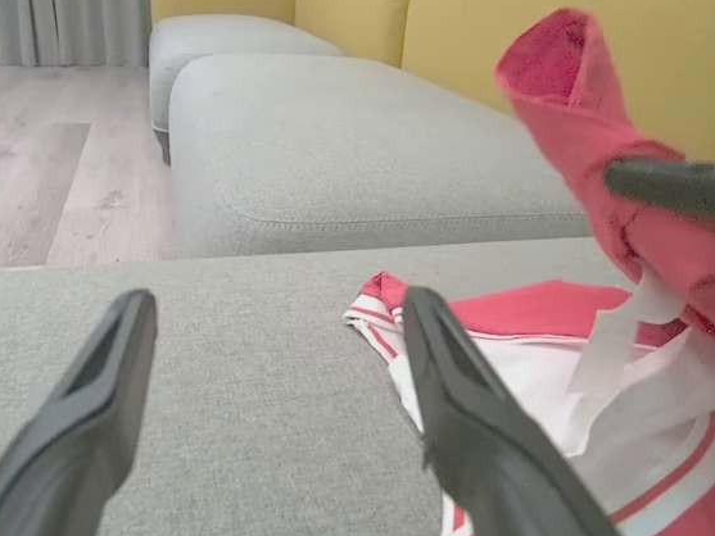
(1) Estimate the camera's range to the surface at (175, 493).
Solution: 23 cm.
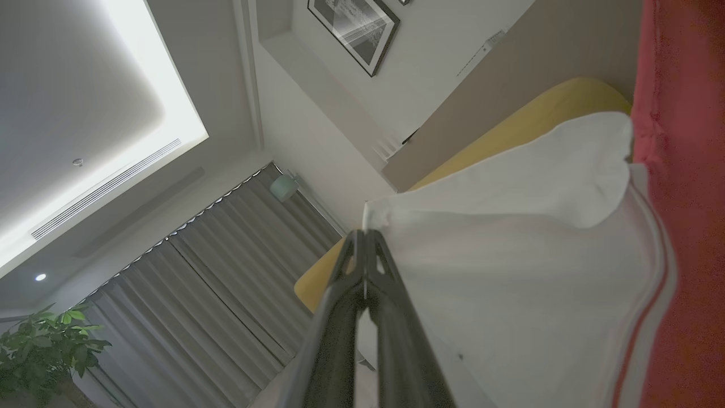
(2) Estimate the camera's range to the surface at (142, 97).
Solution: 197 cm.
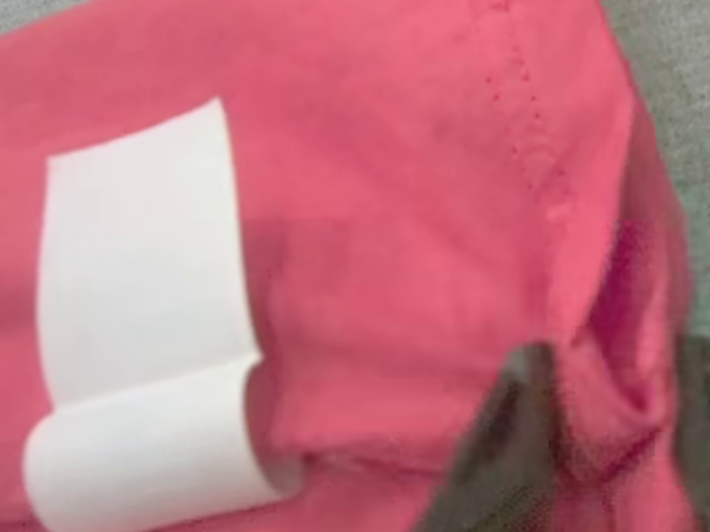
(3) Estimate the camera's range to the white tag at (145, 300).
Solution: 11 cm.
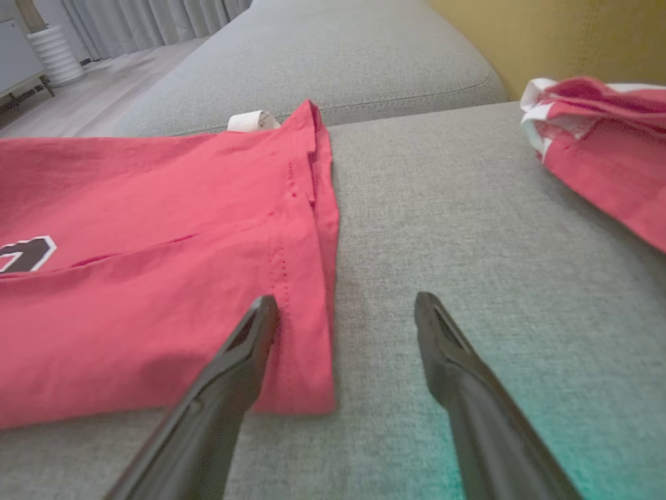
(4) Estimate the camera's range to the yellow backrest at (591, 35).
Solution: 34 cm.
